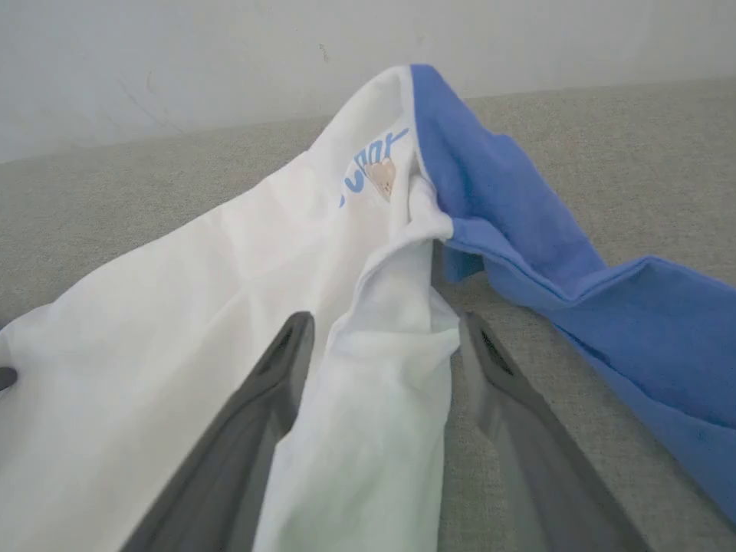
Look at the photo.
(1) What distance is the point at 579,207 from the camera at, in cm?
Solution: 21.2
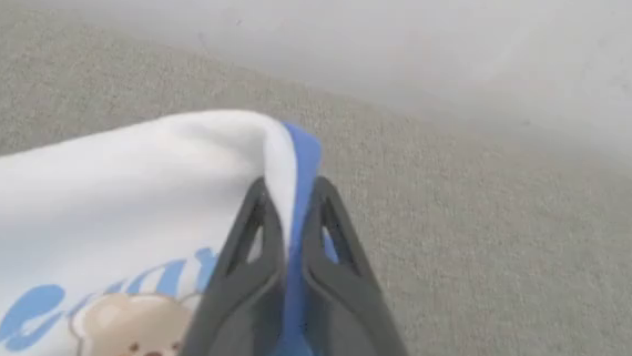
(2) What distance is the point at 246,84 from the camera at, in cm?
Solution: 31.9
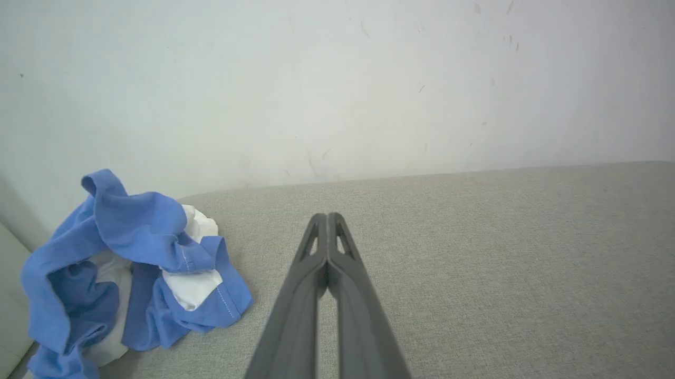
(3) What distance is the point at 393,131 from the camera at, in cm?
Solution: 57.4
